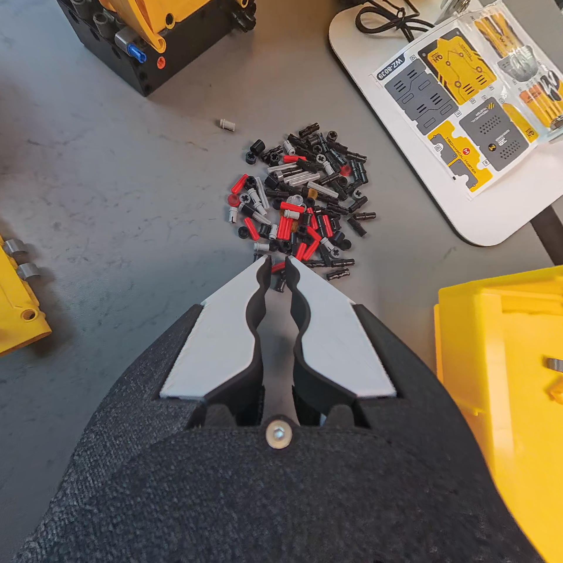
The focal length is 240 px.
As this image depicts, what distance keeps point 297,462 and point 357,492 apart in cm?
1.2

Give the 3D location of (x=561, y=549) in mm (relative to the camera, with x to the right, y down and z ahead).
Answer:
(187, 178, 157)

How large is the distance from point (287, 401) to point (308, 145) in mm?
176

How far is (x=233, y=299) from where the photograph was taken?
98 mm

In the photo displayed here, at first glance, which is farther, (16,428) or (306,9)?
(306,9)

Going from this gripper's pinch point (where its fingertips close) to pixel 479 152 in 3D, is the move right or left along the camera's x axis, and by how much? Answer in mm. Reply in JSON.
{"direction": "right", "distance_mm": 158}

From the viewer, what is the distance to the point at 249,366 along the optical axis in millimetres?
71

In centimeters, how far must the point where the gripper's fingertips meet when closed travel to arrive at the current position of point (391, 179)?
11.2

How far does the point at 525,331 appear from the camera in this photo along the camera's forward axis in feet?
0.582

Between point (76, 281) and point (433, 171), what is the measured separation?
0.259m

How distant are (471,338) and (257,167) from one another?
6.56 inches

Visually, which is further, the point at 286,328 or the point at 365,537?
the point at 286,328

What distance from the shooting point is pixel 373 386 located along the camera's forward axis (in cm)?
6.5

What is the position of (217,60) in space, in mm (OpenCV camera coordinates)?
(-47, -163, 175)

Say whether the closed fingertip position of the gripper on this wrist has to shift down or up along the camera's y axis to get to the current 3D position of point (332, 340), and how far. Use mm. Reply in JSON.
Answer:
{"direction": "down", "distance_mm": 34}

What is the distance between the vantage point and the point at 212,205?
159 mm

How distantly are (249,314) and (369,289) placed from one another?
0.108 metres

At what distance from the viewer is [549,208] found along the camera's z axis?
204 mm

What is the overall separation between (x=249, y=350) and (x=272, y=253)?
94 mm

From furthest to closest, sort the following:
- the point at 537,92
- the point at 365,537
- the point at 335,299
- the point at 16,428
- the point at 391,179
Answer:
1. the point at 537,92
2. the point at 391,179
3. the point at 16,428
4. the point at 335,299
5. the point at 365,537

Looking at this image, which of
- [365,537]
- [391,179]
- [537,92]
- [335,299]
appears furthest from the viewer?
[537,92]

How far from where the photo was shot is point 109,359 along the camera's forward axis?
136mm

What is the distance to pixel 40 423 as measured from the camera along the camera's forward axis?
0.126 meters

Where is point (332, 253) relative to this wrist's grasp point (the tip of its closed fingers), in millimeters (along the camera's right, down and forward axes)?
(35, -5, 10)

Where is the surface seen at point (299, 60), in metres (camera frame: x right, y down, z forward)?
(0.014, -0.174, 0.186)

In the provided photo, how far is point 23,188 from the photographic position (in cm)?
14.2

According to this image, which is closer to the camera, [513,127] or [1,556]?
[1,556]
